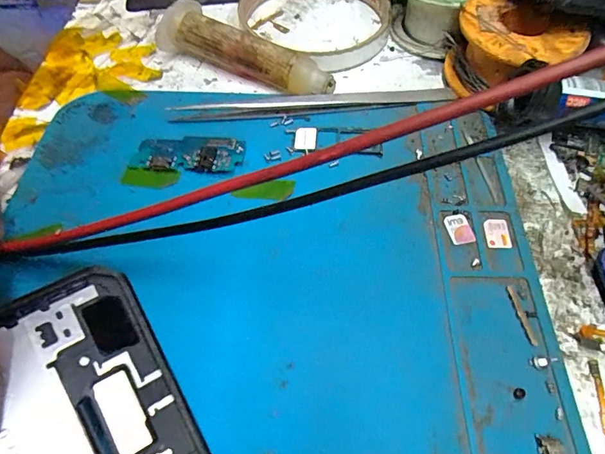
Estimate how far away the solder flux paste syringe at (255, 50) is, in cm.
20.1
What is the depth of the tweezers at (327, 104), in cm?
19.0
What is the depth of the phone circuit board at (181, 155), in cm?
17.5
